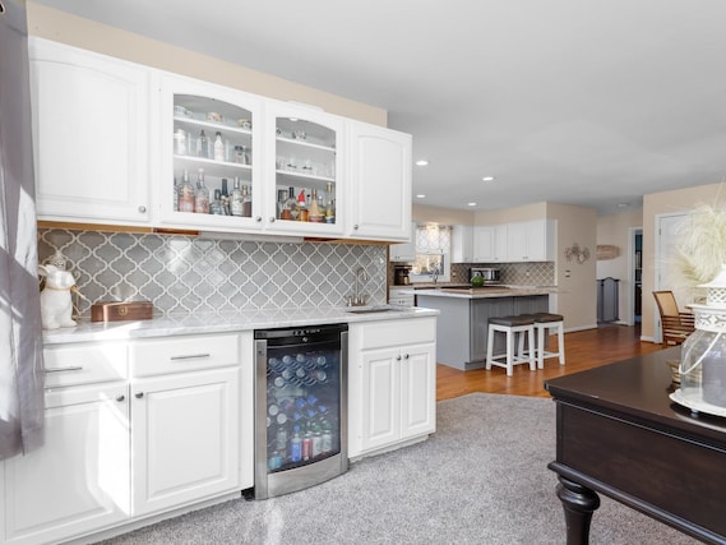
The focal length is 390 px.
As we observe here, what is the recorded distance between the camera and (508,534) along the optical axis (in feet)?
5.77

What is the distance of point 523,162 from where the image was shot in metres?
4.77

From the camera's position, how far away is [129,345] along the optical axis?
5.53 feet

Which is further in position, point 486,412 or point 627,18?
point 486,412

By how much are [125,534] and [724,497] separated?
7.08 ft

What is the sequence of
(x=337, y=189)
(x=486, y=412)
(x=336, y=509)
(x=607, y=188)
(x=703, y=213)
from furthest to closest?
(x=607, y=188) > (x=486, y=412) > (x=337, y=189) > (x=336, y=509) > (x=703, y=213)

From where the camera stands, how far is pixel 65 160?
174cm

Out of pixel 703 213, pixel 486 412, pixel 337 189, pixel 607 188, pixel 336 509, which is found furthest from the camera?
pixel 607 188

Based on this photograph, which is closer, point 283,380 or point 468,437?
point 283,380

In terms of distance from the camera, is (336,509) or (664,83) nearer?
(336,509)

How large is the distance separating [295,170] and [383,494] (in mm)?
1944

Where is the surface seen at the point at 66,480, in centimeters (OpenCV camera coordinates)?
(-121, 85, 156)

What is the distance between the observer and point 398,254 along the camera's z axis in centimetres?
719

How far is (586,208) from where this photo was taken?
8.00 m

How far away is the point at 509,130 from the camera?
3.69 m

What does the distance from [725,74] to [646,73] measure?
546mm

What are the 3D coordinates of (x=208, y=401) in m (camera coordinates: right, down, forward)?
(-0.75, 0.62, 1.85)

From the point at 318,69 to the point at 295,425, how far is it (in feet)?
7.31

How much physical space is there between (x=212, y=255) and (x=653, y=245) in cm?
710

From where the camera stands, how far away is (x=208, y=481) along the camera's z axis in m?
1.85

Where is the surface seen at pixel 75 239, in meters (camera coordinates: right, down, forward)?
(-1.53, -0.18, 2.04)

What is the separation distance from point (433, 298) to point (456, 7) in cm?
397

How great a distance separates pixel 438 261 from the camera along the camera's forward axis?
8504mm
